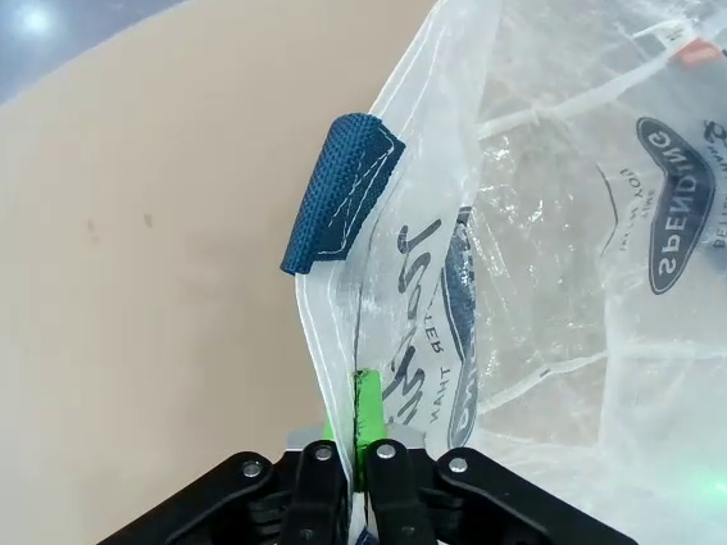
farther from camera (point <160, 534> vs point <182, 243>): point <182, 243>
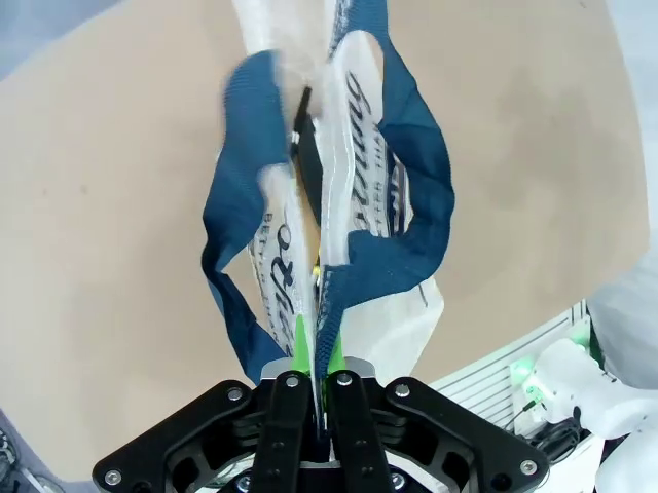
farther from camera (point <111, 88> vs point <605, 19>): point <605, 19>
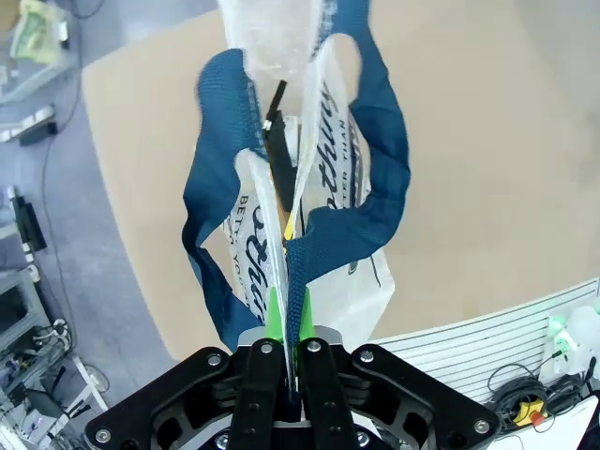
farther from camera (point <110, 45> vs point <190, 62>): point <110, 45>
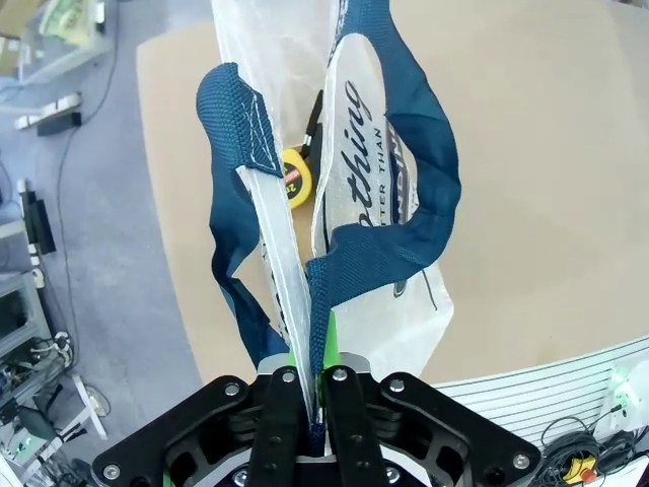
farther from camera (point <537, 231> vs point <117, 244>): point <117, 244>
